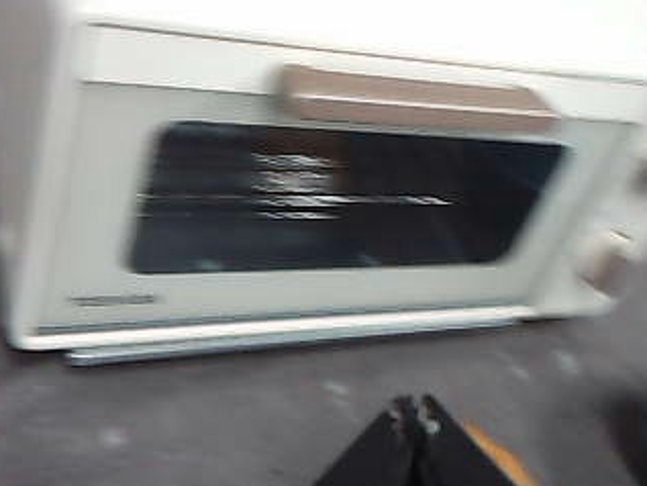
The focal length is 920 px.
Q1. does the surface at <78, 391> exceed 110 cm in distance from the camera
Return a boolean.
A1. false

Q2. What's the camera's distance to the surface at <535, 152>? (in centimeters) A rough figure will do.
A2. 47 cm

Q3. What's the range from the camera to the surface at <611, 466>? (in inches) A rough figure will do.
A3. 21 in

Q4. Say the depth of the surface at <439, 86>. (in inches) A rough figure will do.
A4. 16 in

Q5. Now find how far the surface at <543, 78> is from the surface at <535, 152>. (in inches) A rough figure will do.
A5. 2 in

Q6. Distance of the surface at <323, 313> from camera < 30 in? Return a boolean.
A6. true

